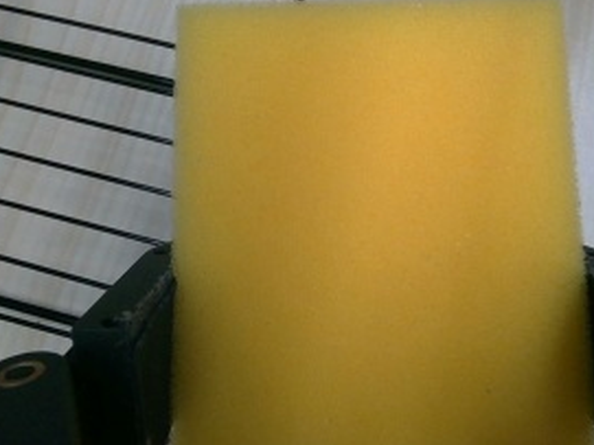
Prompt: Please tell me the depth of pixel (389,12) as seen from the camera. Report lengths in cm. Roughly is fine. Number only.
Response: 8

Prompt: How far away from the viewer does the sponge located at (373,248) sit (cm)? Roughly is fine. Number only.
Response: 7

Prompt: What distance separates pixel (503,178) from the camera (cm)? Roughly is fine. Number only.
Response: 7

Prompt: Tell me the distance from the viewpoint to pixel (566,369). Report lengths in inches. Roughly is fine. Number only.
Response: 3

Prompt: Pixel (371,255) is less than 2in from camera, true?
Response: Nope

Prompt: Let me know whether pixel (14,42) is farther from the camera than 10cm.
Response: Yep

